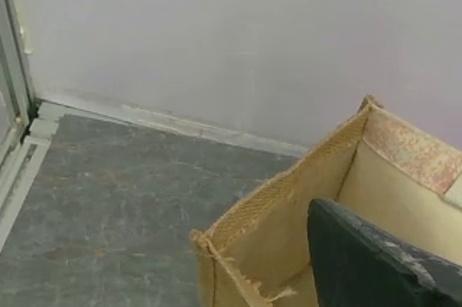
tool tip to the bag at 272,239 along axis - 12.4 cm
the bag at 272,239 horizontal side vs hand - right
